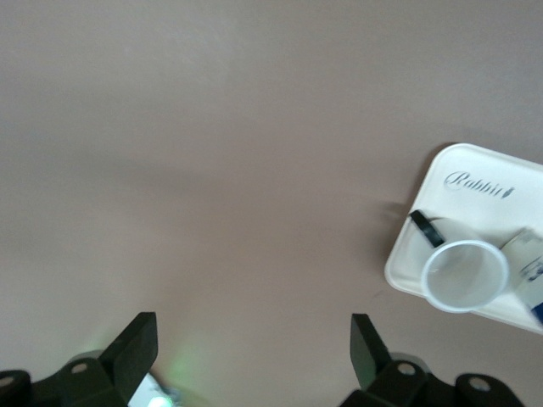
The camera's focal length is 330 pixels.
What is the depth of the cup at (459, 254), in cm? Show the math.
Real size: about 11.5 cm
Edges: (457, 221), (465, 311)
Apparent size = sqrt((465 - 457)^2 + (311 - 221)^2) = 90 px
Distance = focal length * real size / apparent size = 330 * 11.5 / 90 = 42.2 cm
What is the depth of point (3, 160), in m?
0.503
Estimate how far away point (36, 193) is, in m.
0.514
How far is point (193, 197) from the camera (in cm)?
48.5
